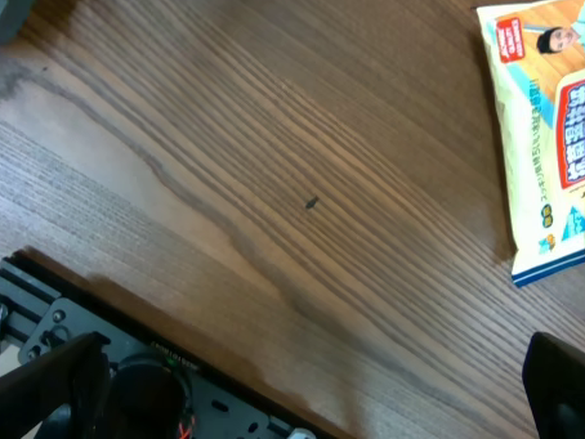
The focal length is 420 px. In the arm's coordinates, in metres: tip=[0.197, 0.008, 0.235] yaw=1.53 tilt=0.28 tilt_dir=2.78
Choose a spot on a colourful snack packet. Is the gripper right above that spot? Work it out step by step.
Colourful snack packet: pixel (561, 41)
Going straight down, the gripper lands at: (287, 192)
Offset right in the picture ≈ 0.188 m
Offset up in the picture ≈ 0.113 m
Picture right, in the arm's axes = (cos(yaw), sin(yaw)) = (cos(1.53), sin(1.53)) = (0.041, 0.999)
Picture up, in the arm's axes = (-sin(yaw), cos(yaw)) = (-0.999, 0.041)
Move = offset right · picture right + offset up · picture up = 0.188 · (0.041, 0.999) + 0.113 · (-0.999, 0.041) = (-0.105, 0.192) m
Target = tip + move = (0.197, 0.008) + (-0.105, 0.192) = (0.092, 0.200) m
Distance to move = √((-0.105)² + 0.192²) = 0.219 m
Lined up (within 0.02 m)? 0.219 ≥ 0.02, so no
